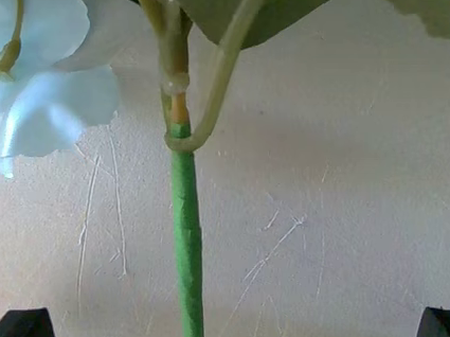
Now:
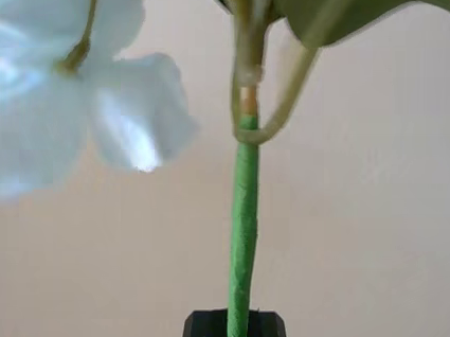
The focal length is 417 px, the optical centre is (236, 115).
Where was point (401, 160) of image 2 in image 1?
[348, 180]
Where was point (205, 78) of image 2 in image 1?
out of view
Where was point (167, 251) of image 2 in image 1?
out of view
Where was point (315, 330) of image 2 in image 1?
out of view
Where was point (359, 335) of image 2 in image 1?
out of view
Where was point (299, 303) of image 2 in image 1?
out of view
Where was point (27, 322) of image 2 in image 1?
out of view
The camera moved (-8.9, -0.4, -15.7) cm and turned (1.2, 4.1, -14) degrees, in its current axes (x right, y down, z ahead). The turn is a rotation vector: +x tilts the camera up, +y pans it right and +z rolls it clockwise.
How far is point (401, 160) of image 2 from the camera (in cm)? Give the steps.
Same point in image 1: (348, 180)
Lens distortion: small
Without the rotation = (348, 180) rotated by (-1.2, -4.1, 14) degrees = (297, 209)
Shift in x = 297 − 401 = -104 px
Pixels from centre = 297 − 236 = 61 px
Depth = (focal length × move right − pixels from centre × move ahead) ÷ shift = (417 × (-8.9) − 61 × (-15.7)) ÷ (-104) = (-3711.3 − (-957.7)) ÷ (-104) = -2753.6 ÷ (-104) = 26.5 cm
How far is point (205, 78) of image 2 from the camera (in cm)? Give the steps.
Same point in image 1: out of view, so can't triangulate
Depth ≈ 25.1 cm
